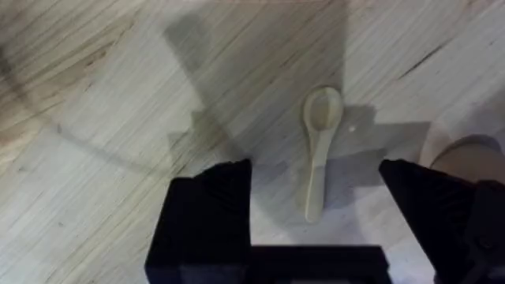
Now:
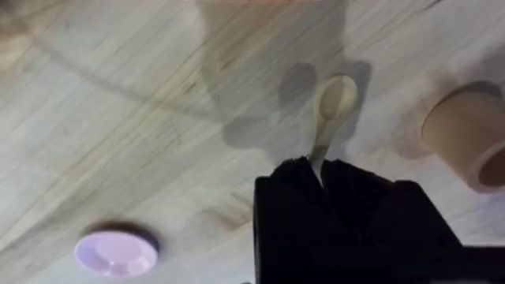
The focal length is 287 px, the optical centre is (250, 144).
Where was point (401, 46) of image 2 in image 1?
[385, 112]
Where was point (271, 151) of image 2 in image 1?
[269, 223]
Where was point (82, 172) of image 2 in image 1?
[79, 261]
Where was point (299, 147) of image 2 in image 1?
[298, 216]
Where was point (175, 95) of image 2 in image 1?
[167, 179]
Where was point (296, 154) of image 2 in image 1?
[296, 223]
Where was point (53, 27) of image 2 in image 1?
[46, 130]
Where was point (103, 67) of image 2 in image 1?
[95, 161]
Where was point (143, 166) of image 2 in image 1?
[140, 250]
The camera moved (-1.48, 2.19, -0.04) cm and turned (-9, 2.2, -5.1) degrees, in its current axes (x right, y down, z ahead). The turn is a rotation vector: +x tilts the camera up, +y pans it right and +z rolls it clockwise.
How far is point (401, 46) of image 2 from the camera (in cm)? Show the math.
Match in image 1: (385, 112)
Lens distortion: small
With the camera's turn undone = (385, 112) rotated by (9, -2.2, 5.1) degrees = (380, 78)
Disparity in y = 78 - 46 = 32 px
Pixels from centre = 78 - 144 = -66 px
Depth = (focal length * move down - pixels from centre * move ahead) / disparity = (287 * 2.19 - (-66) * (-0.04)) / 32 = (628.53 - 2.64) / 32 = 625.89 / 32 = 19.6 cm
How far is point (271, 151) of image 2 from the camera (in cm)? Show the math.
Match in image 1: (269, 223)
Lens distortion: small
With the camera's turn undone = (269, 223) rotated by (9, -2.2, 5.1) degrees = (253, 177)
Disparity in y = 177 - 151 = 26 px
Pixels from centre = 177 - 144 = 33 px
Depth = (focal length * move down - pixels from centre * move ahead) / disparity = (287 * 2.19 - 33 * (-0.04)) / 26 = (628.53 - (-1.32)) / 26 = 629.85 / 26 = 24.2 cm
